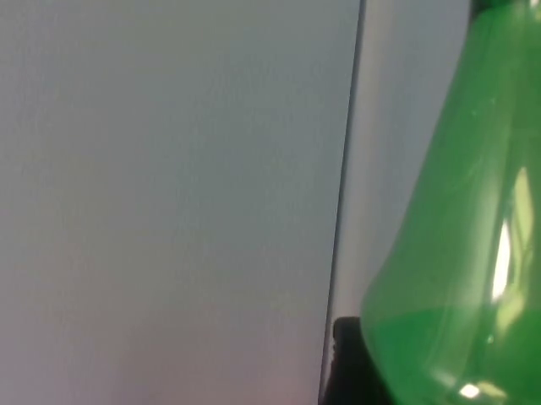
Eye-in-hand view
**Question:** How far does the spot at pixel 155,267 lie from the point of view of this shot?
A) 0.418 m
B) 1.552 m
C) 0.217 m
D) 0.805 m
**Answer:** C) 0.217 m

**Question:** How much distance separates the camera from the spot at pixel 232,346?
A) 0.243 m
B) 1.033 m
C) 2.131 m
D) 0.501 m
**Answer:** A) 0.243 m

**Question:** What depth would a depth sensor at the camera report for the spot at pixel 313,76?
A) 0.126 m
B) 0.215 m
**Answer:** B) 0.215 m

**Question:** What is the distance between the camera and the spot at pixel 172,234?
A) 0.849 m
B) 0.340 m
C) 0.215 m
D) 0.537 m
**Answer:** C) 0.215 m

